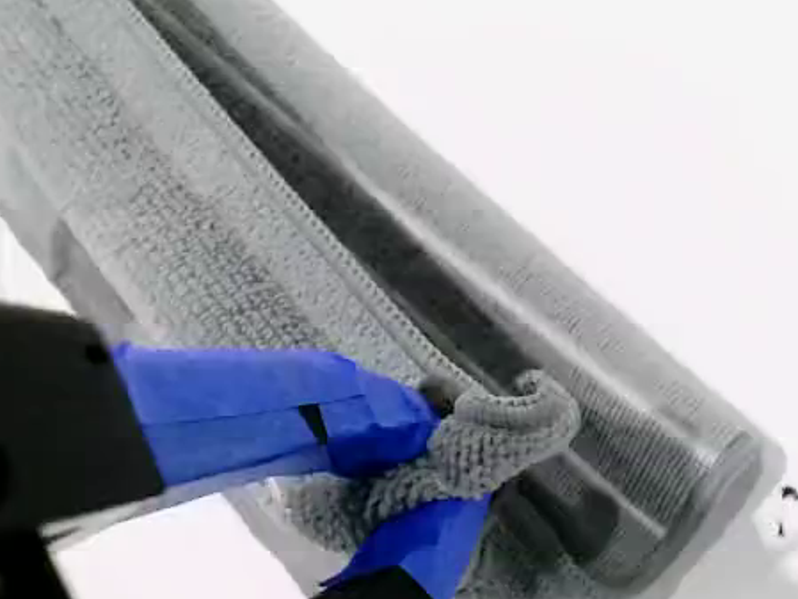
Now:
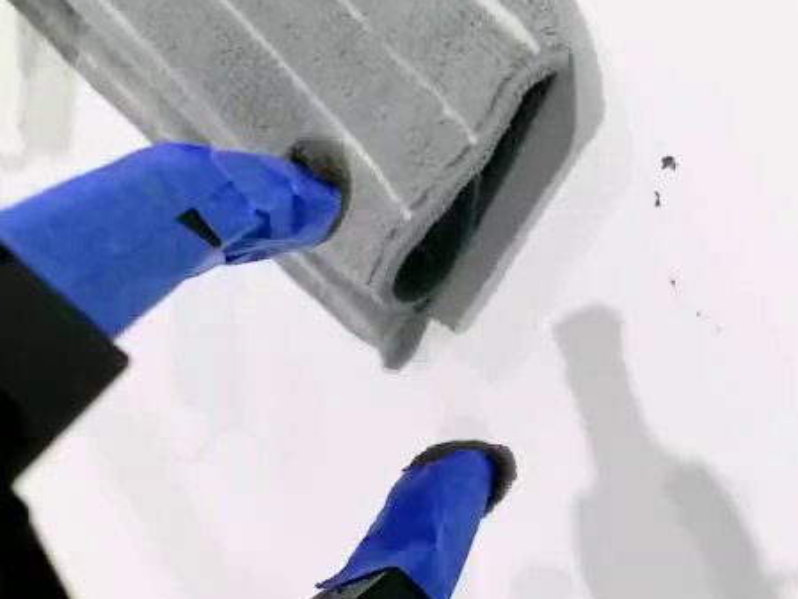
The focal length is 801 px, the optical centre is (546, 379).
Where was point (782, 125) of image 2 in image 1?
out of view
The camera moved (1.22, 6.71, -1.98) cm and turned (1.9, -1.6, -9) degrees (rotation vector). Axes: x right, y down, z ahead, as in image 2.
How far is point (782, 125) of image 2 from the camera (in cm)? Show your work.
Match in image 1: out of view, so can't triangulate
Depth by eye ≈ 17.6 cm
